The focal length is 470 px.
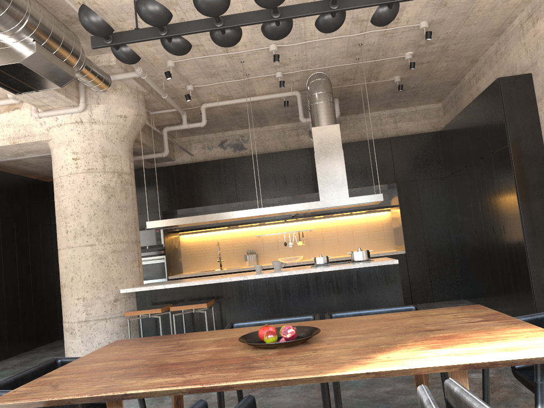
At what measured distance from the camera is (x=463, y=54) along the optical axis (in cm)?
703

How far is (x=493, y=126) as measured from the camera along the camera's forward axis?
19.9 feet

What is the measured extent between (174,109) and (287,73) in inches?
74.5

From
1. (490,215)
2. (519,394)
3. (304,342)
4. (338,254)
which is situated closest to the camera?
(304,342)

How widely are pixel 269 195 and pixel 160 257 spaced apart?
91.9 inches

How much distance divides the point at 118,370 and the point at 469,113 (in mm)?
6248

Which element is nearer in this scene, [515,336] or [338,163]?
[515,336]

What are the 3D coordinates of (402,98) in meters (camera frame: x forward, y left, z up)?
(8.94, -2.48, 2.00)

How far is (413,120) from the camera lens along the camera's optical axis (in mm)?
9583

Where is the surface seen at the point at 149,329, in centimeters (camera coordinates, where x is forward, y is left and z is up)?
(626, 163, -167)

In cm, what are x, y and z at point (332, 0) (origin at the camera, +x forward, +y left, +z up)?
(250, -32, 108)

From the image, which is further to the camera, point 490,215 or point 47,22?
point 490,215

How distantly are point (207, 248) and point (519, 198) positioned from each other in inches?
237

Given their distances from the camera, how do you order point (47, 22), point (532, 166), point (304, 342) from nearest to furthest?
point (304, 342), point (47, 22), point (532, 166)

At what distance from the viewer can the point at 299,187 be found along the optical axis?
8.66m

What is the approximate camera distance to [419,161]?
849 centimetres

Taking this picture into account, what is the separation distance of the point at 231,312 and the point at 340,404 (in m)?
3.11

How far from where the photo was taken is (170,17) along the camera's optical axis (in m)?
2.46

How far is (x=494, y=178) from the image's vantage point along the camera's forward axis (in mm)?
6256

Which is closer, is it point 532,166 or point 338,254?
point 532,166

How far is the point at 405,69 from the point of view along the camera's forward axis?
7363 mm

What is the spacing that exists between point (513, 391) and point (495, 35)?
192 inches

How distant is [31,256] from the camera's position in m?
8.31
